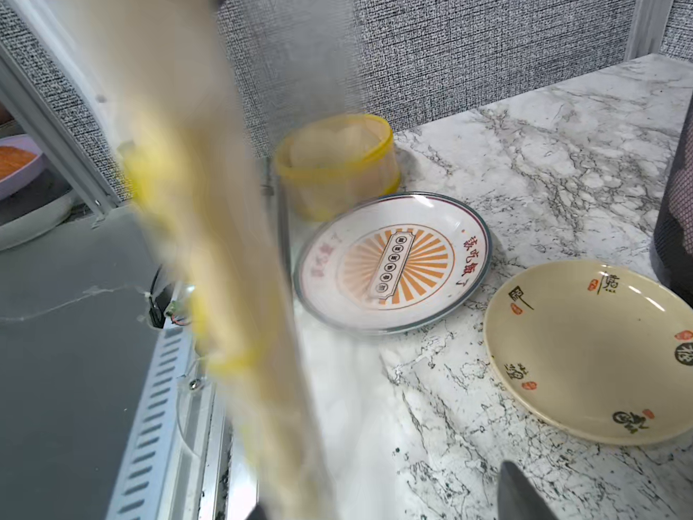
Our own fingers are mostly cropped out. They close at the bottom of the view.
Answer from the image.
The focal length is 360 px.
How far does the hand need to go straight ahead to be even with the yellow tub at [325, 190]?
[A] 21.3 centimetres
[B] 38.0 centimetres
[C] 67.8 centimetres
[B]
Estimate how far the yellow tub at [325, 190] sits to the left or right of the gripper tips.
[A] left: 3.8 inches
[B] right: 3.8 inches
[A]
